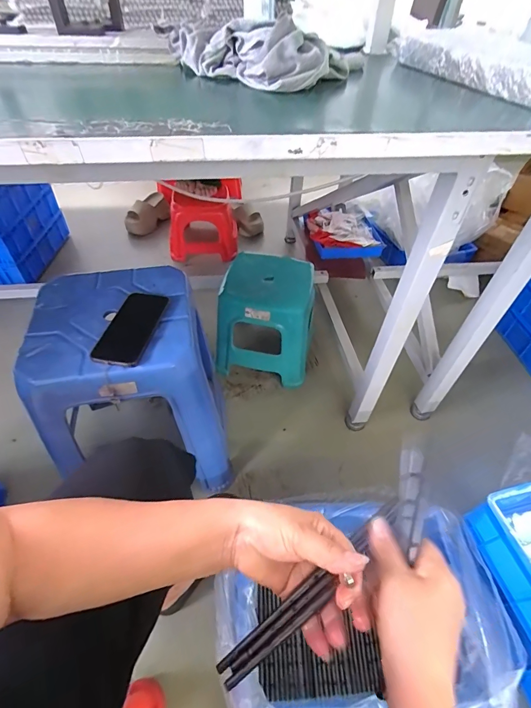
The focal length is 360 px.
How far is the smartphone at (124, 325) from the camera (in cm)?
60.1
